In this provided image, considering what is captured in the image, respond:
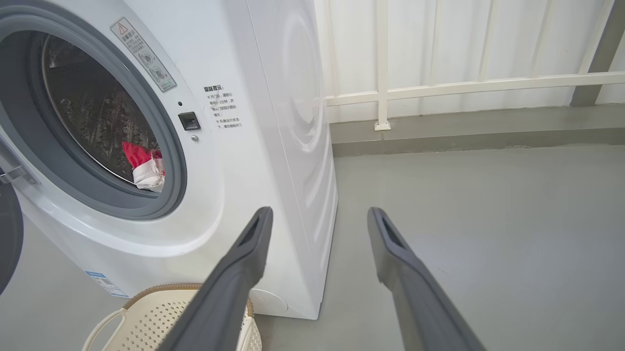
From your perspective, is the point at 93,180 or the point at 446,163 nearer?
the point at 93,180

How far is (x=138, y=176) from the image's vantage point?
0.482m

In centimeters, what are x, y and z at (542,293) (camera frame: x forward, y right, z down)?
(49.4, 50.3, 21.5)

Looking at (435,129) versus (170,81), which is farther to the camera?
(435,129)

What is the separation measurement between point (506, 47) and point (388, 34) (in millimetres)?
477

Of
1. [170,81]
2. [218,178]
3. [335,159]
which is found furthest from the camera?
[335,159]

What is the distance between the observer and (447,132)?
1034 mm

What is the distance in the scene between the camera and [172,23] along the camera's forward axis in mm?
215

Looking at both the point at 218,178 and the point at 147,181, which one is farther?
the point at 147,181

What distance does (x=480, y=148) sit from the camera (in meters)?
1.001

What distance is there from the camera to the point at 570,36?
2.832 ft

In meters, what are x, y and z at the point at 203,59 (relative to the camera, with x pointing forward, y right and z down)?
(0.231, -0.106, -0.132)

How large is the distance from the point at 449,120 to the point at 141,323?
4.460ft

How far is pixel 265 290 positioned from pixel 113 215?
1.066 feet

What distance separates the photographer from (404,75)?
107.9cm

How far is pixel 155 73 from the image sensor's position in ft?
0.880

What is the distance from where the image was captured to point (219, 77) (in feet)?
0.784

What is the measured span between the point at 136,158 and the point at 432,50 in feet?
3.759

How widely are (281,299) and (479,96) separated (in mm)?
1257

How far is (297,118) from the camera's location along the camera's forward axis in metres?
0.393

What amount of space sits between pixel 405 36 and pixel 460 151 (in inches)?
21.34

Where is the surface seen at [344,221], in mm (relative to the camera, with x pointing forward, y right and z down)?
(801, 112, 90)

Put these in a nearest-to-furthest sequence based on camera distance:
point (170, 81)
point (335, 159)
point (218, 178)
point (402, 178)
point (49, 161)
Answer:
point (170, 81)
point (218, 178)
point (49, 161)
point (402, 178)
point (335, 159)
